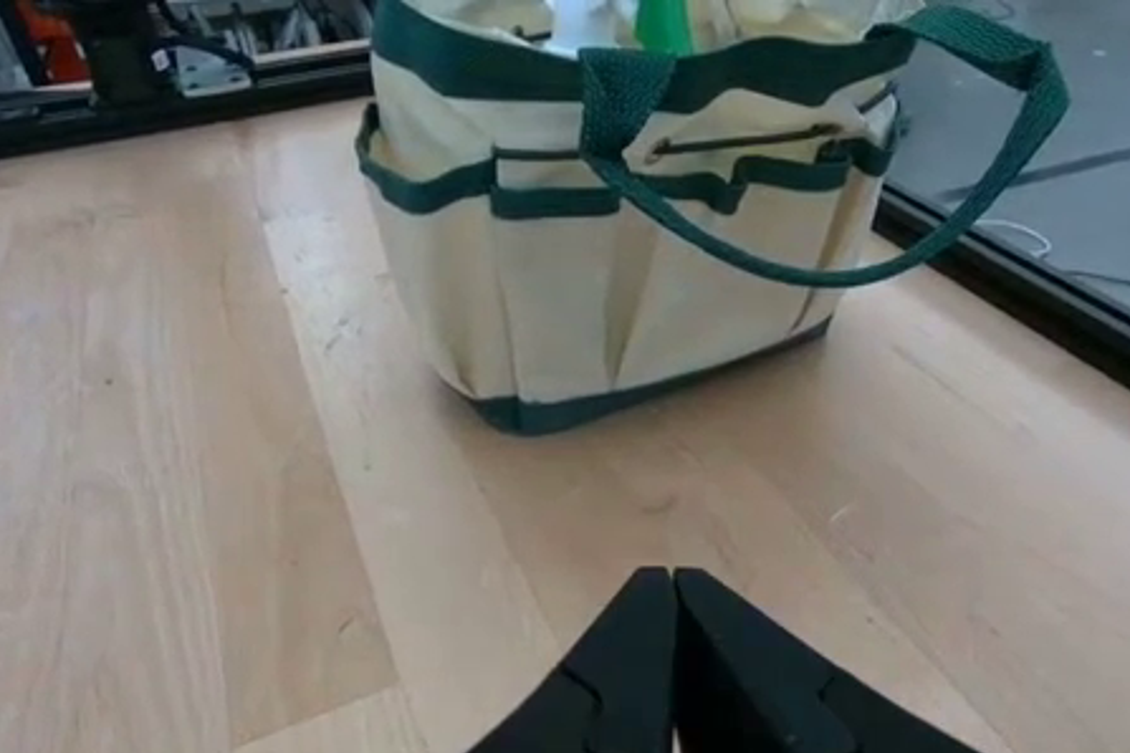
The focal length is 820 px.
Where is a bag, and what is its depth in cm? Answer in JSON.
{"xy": [585, 299], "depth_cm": 27.6}
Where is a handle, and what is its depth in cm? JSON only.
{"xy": [623, 74], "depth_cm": 21.0}
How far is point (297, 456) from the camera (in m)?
0.32
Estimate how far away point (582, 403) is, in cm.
31.0
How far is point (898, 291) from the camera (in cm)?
38.9
